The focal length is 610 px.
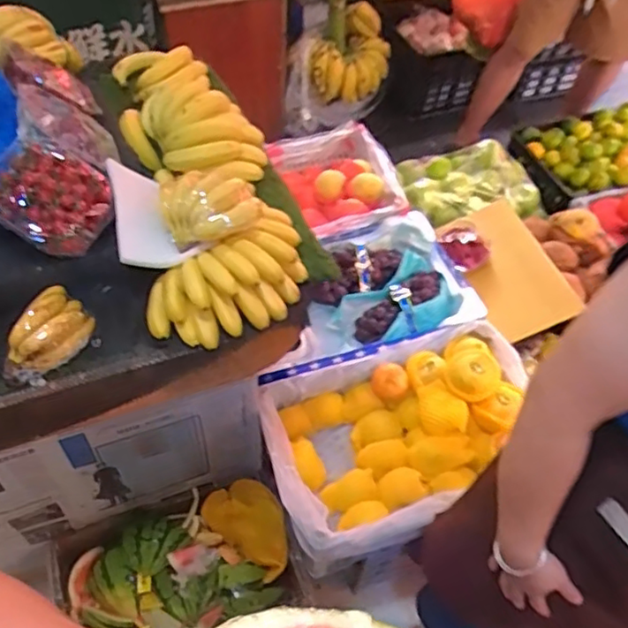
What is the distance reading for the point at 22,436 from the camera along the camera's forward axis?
0.795m

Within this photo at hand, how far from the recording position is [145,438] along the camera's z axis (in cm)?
110.7

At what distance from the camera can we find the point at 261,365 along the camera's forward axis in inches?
35.33

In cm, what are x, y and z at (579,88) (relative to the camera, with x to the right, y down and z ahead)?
(90.6, -77.0, 229.5)

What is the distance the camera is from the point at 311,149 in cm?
172.0

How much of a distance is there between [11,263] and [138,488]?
24.60 inches

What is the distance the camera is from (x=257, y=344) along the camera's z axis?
0.839 meters

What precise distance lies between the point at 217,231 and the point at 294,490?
538 millimetres

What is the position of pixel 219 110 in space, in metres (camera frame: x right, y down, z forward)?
(-0.155, -0.323, 1.000)

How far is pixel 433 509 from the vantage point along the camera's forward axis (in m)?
1.088

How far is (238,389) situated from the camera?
3.599 ft

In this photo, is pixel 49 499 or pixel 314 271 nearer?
pixel 314 271

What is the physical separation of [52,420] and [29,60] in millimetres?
566

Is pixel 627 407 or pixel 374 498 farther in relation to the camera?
pixel 374 498

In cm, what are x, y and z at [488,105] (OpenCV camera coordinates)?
(56.7, -68.6, 216.9)

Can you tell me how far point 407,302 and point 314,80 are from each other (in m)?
1.200

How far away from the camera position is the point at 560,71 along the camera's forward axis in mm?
2616

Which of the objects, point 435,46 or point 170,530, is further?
point 435,46

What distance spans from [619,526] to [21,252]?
0.813 metres

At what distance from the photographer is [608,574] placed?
731 millimetres

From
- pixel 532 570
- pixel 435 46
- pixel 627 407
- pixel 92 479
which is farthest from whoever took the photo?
pixel 435 46

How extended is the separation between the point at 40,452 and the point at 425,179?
1211 millimetres

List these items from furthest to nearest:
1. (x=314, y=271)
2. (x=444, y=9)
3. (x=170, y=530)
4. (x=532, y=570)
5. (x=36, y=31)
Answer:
(x=444, y=9), (x=170, y=530), (x=36, y=31), (x=314, y=271), (x=532, y=570)
